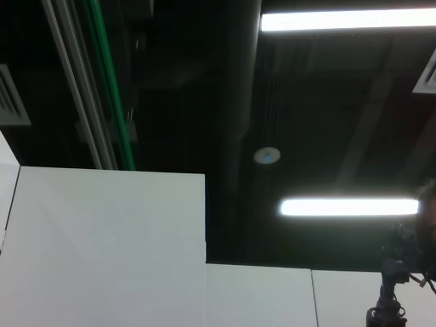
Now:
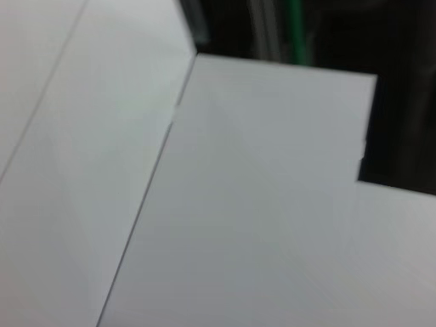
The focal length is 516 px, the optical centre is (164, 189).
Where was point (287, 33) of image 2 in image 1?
[106, 114]
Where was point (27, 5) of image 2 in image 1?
out of view
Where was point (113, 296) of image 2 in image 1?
out of view
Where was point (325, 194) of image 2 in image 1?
[178, 307]
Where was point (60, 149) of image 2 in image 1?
out of view
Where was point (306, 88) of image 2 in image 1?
[140, 194]
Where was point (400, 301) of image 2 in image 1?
out of view
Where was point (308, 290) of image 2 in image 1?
out of view
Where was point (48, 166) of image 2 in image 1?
out of view
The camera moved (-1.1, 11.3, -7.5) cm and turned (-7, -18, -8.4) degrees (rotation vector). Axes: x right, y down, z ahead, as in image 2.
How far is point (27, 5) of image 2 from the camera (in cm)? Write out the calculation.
Same point in image 1: out of view, so can't triangulate
Depth by eye: about 63.1 cm
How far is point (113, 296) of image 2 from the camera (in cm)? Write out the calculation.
Same point in image 1: out of view, so can't triangulate
Depth by eye: about 92.9 cm
